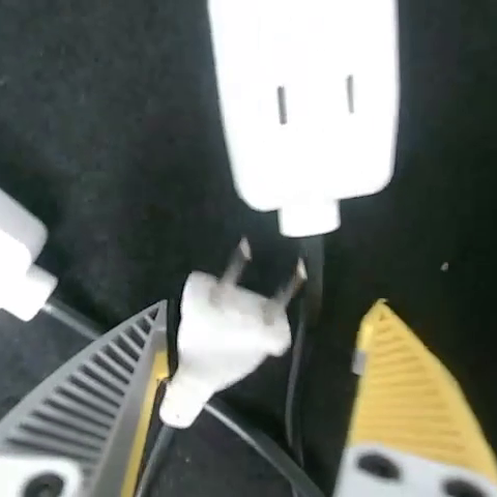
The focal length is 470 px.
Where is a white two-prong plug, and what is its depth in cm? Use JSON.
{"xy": [232, 326], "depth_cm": 9.9}
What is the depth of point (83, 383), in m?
0.095
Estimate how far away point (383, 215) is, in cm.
10.8
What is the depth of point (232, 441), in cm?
12.7
